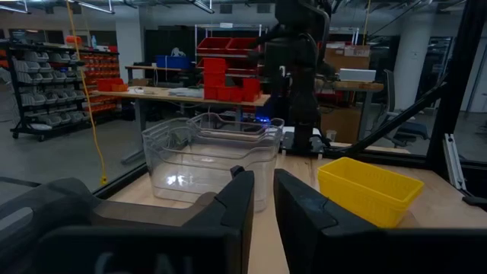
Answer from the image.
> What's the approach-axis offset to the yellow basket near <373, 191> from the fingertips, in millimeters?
248 mm.
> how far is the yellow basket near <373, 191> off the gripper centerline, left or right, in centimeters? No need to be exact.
Right by 20 cm.
